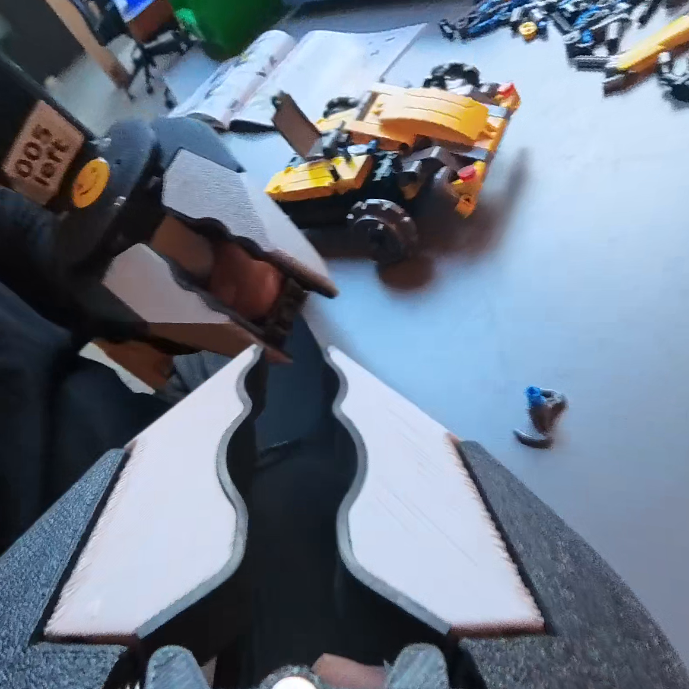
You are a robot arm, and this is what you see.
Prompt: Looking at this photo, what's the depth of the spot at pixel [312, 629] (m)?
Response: 0.202 metres, roughly.

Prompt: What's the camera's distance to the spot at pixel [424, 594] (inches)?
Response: 2.6 inches, roughly.

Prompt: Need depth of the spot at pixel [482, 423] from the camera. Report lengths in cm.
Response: Somewhere near 19.9 centimetres.

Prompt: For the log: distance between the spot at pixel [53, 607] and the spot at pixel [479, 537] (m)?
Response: It comes to 0.064 metres.

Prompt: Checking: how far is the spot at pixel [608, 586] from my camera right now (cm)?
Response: The spot at pixel [608, 586] sits about 6.9 centimetres away.

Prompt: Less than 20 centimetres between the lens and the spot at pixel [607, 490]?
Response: yep

